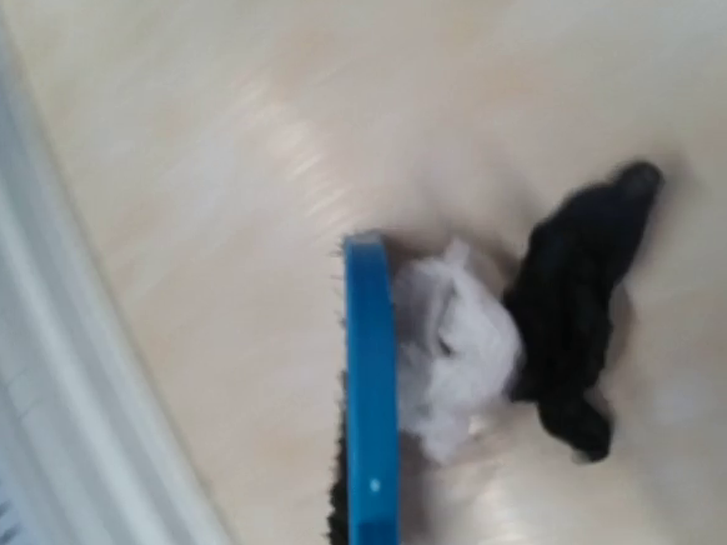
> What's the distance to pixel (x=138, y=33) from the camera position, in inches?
8.0in
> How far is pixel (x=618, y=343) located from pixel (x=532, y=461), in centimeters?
4.0cm
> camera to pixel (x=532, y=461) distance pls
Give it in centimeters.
16.7cm
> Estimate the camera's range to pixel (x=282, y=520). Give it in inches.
7.8in
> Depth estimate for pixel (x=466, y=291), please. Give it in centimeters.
15.1cm
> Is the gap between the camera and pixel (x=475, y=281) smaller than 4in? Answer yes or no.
no
